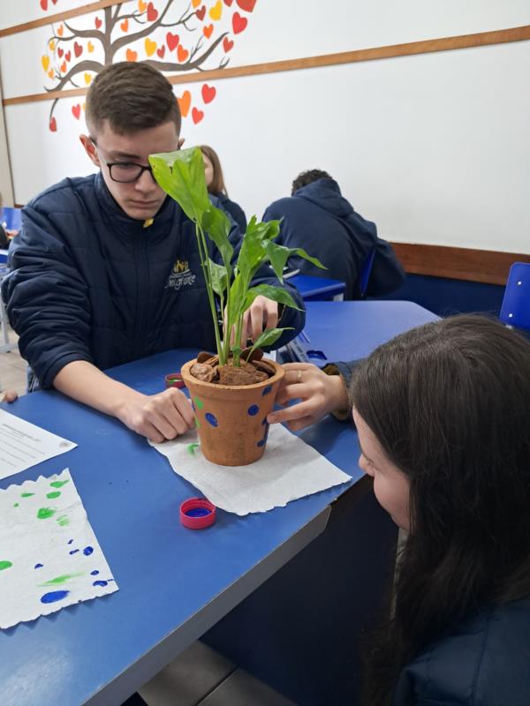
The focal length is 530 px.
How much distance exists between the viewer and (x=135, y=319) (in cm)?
127

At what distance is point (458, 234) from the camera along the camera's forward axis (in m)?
2.91

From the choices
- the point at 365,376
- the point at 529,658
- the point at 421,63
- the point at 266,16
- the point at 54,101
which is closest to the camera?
the point at 529,658

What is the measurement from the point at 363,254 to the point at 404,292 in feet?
2.16

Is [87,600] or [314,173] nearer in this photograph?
[87,600]

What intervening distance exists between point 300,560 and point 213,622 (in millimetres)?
666

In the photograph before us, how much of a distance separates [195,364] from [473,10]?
2719 millimetres

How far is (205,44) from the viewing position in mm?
3740

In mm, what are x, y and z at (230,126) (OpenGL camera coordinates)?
(-242, 1611, -3758)

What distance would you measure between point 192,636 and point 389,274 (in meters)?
2.47

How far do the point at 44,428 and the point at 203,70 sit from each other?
363cm

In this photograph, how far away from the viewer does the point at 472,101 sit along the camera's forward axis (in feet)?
8.90

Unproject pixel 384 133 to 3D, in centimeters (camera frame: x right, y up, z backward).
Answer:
(69, 126, -304)

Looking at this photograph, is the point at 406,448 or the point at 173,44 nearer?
the point at 406,448

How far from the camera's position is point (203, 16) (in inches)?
146

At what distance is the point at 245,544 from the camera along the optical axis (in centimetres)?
64

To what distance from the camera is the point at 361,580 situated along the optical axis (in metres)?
1.25

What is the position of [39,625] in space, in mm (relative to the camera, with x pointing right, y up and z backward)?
(-218, -263, -510)

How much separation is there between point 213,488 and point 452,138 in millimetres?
2680

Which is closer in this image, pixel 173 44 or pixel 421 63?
pixel 421 63

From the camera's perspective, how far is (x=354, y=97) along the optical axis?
3109mm

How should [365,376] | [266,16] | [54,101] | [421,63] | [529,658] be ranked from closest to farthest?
[529,658], [365,376], [421,63], [266,16], [54,101]

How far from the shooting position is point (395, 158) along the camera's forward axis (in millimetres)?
3041
